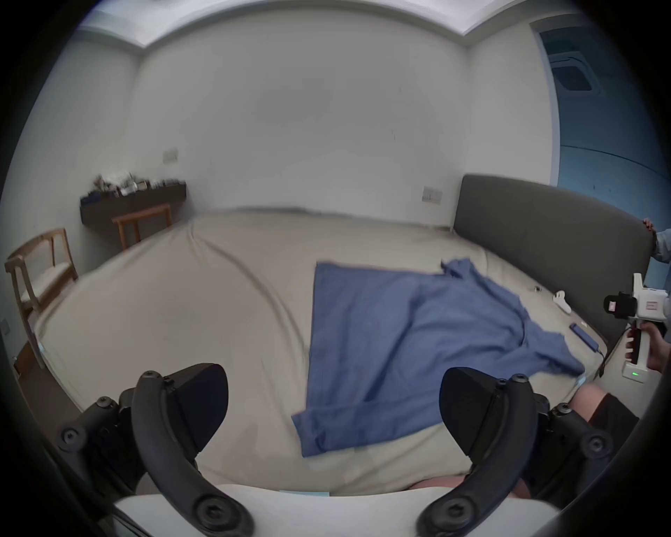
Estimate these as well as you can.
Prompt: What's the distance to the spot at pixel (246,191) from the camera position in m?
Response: 1.320m

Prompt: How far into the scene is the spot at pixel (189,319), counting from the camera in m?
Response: 0.323m

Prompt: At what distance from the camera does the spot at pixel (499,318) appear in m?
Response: 0.408m

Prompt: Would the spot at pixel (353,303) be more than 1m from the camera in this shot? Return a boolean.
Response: false

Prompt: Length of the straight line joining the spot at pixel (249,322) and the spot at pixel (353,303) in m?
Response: 0.224m

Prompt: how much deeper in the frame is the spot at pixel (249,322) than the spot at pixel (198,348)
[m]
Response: 0.078m

